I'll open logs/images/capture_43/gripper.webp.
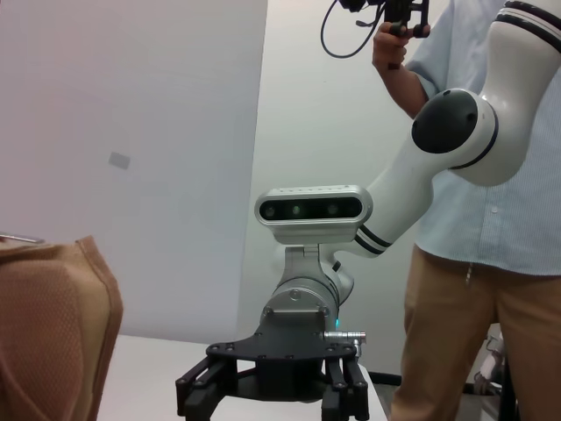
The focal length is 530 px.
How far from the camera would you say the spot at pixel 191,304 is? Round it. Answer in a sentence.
Its depth is about 32 in.
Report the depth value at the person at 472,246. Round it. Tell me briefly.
Looks like 37 in.
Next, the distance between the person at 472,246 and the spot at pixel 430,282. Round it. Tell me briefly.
Around 5 in.
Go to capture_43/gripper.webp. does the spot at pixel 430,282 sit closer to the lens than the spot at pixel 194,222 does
No
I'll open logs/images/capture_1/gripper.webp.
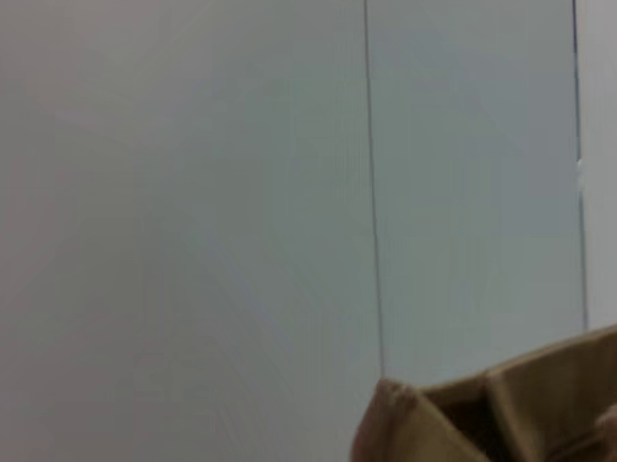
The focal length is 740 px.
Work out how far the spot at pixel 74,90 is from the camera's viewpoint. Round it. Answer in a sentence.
That's 18 in.
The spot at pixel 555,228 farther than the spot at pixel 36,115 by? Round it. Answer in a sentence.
The spot at pixel 555,228 is 17 in farther back.
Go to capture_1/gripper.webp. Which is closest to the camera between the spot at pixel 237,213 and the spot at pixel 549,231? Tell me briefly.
Looks like the spot at pixel 237,213.
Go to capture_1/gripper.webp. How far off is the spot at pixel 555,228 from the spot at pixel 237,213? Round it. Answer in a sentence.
It comes to 18 in.
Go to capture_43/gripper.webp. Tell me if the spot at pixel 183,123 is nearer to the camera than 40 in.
Yes
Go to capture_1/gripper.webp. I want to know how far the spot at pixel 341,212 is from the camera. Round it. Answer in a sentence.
That's 25 in.
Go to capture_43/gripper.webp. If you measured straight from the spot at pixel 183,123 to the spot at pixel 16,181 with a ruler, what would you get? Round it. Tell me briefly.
Close to 10 in.
